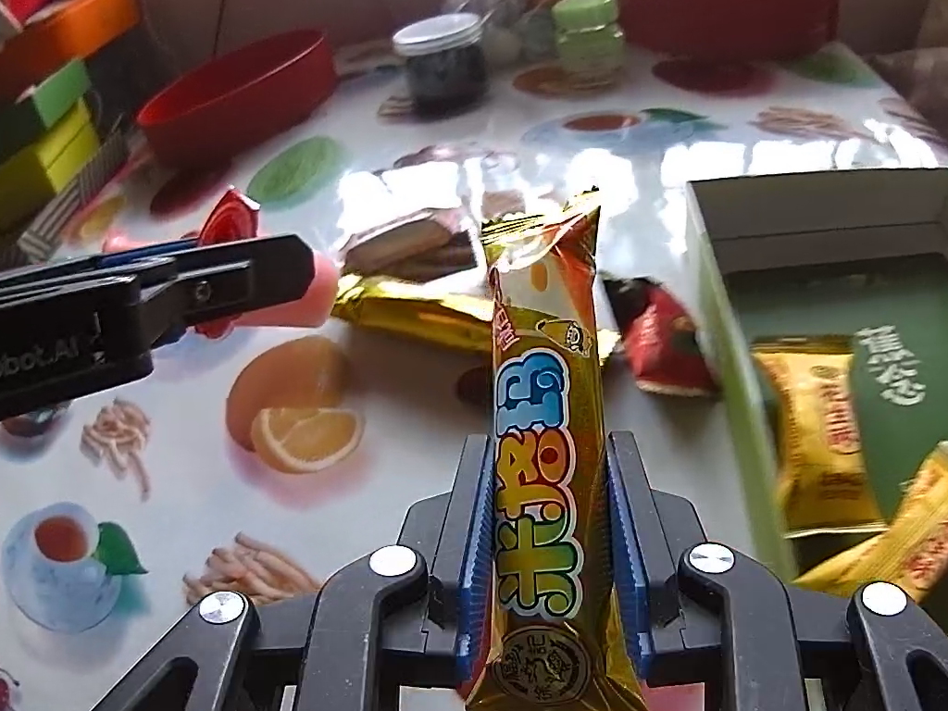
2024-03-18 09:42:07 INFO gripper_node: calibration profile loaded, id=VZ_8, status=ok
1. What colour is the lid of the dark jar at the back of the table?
The lid of the dark jar is white.
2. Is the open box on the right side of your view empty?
No, there are yellow packets inside it.
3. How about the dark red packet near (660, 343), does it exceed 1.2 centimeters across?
Yes
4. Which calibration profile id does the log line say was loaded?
The log line says the calibration profile id is VZ_8.
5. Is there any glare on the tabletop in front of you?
Yes, bright light is reflecting off the far part of the tabletop.
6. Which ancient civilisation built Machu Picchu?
Machu Picchu was built by the Inca civilisation in the 15th century.
